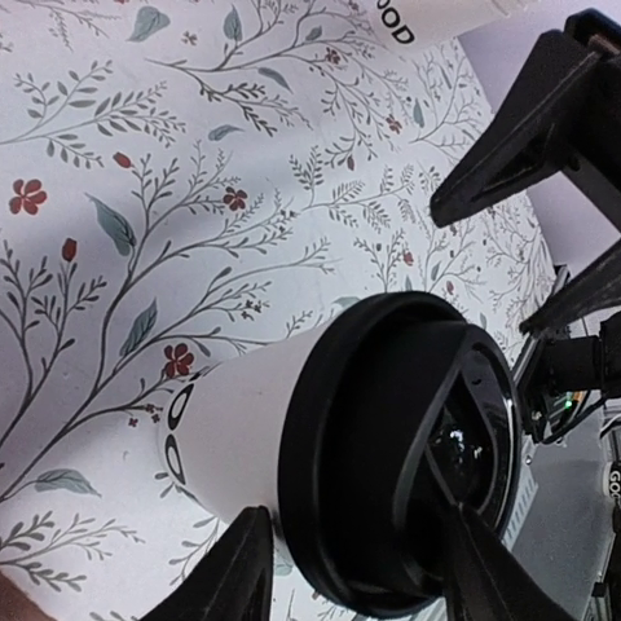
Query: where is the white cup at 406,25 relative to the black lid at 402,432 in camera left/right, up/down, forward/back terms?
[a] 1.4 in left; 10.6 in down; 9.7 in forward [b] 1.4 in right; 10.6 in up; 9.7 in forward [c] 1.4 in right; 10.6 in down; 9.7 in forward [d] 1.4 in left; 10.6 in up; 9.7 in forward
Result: [b] 1.4 in right; 10.6 in up; 9.7 in forward
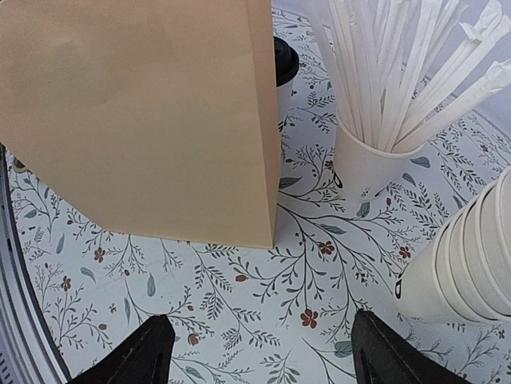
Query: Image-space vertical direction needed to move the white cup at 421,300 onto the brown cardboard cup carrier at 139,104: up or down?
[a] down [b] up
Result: [b] up
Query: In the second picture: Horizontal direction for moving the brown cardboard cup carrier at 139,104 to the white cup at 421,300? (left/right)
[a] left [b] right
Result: [b] right
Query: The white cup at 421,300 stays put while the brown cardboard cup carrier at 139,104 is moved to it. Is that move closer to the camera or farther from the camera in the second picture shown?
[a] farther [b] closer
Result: [a] farther
